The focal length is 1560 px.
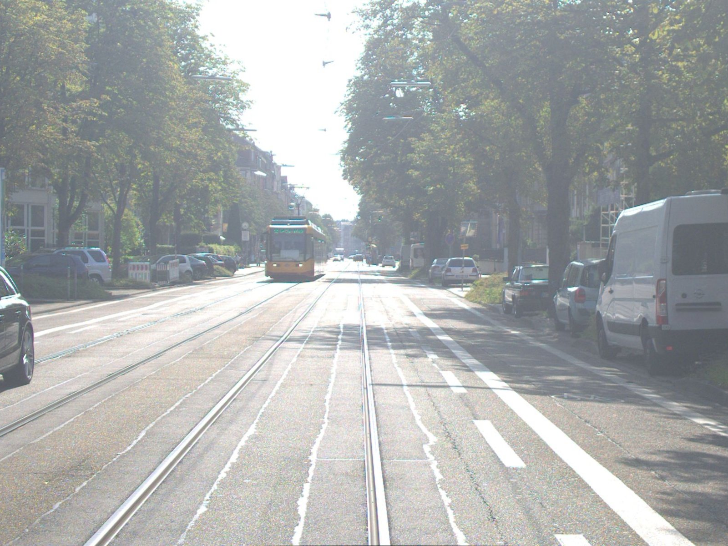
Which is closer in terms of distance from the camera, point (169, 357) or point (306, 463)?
point (306, 463)

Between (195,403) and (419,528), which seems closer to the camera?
(419,528)

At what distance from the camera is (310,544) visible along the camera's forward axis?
813 cm

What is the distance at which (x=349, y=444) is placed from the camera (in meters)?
12.3

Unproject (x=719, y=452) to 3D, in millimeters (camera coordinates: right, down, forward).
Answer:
(2888, 1450, 12660)

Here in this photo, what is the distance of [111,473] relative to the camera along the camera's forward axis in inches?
412

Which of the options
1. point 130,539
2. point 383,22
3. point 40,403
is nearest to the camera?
point 130,539

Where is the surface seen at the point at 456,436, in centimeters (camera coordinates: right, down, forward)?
(77, 135, 1291)

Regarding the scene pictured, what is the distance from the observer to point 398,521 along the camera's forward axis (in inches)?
349

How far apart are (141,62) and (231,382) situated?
141 feet

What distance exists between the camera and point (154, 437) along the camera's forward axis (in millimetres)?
12650

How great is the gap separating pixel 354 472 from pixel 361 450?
122 cm

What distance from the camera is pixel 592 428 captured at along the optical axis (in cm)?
1393

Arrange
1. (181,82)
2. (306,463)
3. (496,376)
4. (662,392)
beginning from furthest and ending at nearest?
1. (181,82)
2. (496,376)
3. (662,392)
4. (306,463)

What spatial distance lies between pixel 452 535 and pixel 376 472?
2.48 metres

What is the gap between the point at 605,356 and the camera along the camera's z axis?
2530cm

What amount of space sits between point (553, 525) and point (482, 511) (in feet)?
2.09

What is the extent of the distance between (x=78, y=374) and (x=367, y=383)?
368cm

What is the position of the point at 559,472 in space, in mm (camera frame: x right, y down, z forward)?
(1353, 1371, 10776)

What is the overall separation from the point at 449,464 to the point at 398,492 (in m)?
1.36

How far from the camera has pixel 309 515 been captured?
345 inches

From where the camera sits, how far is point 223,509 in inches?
361

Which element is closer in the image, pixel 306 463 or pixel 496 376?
pixel 306 463
